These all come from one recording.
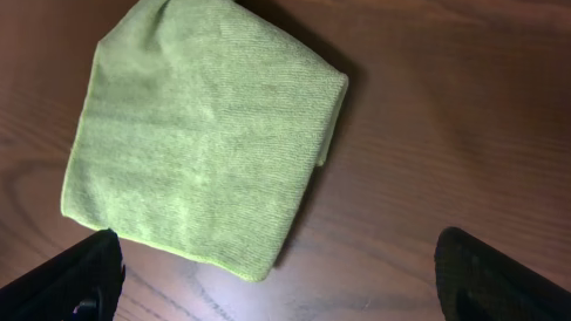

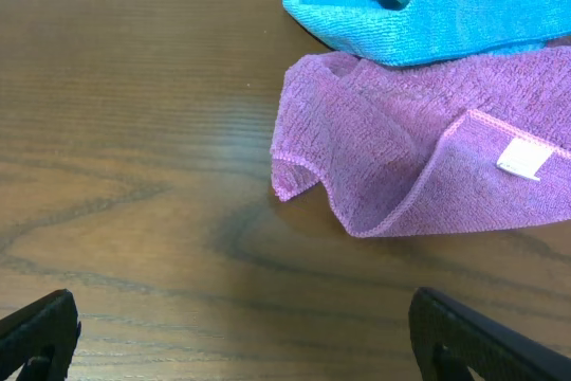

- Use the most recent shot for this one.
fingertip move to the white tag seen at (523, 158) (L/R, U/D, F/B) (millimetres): right 177, then up 1, then forward 129
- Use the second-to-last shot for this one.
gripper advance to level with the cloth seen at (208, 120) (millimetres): 193
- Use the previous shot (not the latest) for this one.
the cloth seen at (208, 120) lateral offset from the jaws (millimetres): left 51
